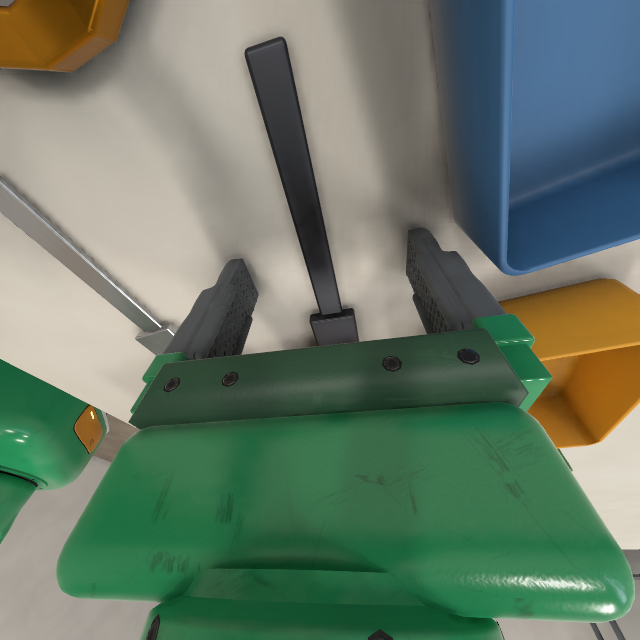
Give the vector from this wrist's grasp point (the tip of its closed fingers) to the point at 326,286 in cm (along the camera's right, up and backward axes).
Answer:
(0.1, -1.2, -0.6)

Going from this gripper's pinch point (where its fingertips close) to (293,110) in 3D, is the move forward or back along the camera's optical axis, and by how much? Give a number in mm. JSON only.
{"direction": "back", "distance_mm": 52}

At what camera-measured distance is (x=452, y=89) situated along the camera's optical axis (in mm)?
83

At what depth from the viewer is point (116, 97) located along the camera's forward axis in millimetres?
100

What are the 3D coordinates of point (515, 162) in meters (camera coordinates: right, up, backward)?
(0.087, 0.070, -0.109)

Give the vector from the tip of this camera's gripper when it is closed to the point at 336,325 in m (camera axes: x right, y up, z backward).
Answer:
(0.008, -0.037, -0.022)

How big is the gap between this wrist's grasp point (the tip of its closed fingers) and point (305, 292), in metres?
0.025

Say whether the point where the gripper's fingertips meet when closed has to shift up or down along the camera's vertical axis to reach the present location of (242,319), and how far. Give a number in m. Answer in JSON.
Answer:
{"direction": "down", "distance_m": 0.033}

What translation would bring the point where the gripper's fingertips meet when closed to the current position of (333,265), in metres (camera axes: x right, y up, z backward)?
(0.005, 0.000, 0.000)

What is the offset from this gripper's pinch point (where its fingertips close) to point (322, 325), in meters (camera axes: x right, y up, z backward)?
(-0.002, -0.037, -0.022)

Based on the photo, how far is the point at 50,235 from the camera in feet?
0.450

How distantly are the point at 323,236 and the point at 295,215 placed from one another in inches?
0.71

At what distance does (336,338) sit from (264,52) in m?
0.147

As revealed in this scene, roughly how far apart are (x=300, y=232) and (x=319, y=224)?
0.011 meters

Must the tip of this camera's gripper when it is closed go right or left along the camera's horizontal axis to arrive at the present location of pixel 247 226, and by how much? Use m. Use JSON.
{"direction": "left", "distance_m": 0.043}

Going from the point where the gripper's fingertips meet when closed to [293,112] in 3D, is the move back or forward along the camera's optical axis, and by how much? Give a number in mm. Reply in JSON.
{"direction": "back", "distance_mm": 51}

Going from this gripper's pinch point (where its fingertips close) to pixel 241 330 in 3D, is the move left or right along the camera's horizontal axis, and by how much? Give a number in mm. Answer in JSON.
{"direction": "left", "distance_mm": 46}

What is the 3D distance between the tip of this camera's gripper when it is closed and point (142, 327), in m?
0.146

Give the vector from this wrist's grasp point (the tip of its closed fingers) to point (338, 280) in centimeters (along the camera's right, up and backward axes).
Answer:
(0.8, -0.8, -0.7)

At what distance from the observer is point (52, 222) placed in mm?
136
